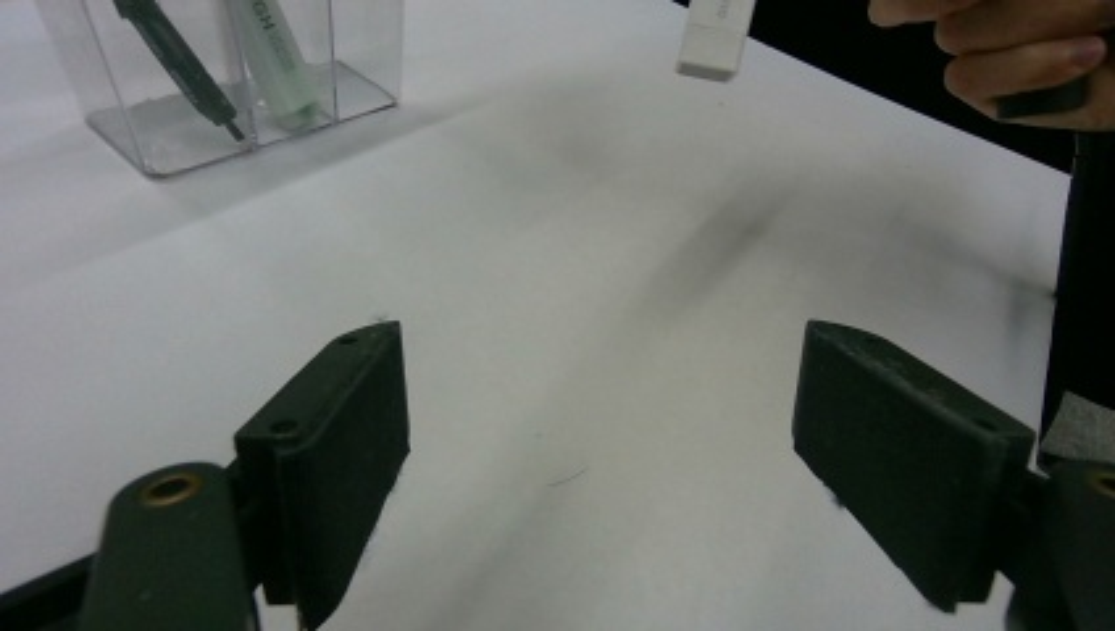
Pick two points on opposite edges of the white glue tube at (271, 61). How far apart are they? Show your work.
Real size ≈ 2.1 cm
Edge pixels: (250, 71), (298, 50)
Size in pixels = sqrt((298 - 250)^2 + (71 - 50)^2) = 52 px
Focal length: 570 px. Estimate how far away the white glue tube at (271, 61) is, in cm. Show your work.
Distance = focal length * real size / size in pixels = 570 * 2.1 / 52 = 23.0 cm
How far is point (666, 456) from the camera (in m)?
0.184
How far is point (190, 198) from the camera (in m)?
0.219
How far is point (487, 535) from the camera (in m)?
0.154
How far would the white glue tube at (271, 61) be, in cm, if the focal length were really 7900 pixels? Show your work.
Distance = focal length * real size / size in pixels = 7900 * 2.1 / 52 = 319.0 cm
